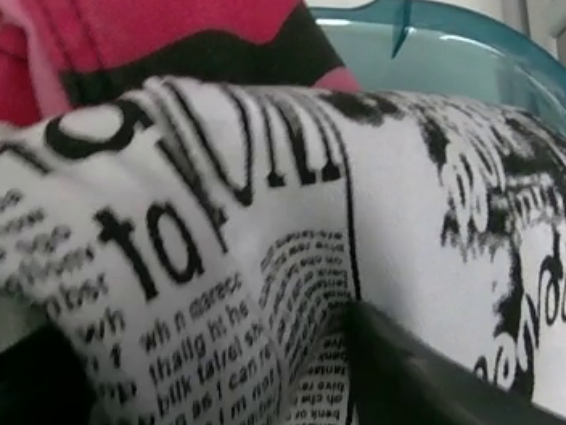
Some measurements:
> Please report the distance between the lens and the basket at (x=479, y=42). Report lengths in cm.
about 23.1cm
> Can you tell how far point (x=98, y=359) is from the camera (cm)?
about 9.3cm
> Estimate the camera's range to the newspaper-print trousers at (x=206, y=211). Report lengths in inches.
about 4.1in
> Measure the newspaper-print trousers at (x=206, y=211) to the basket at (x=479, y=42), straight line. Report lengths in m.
about 0.163m
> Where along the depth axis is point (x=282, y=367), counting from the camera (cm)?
about 11.7cm
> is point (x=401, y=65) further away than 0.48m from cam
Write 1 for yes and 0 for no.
0
